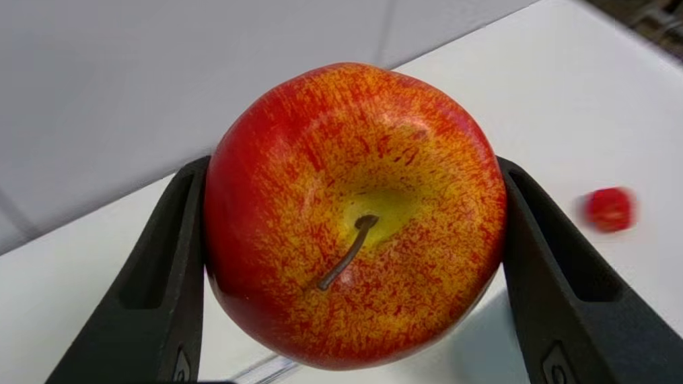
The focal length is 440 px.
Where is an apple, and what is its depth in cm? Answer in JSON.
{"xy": [354, 200], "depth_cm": 9.0}
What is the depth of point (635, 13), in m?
1.419
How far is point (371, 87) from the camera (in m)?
0.091
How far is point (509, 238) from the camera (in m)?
0.100
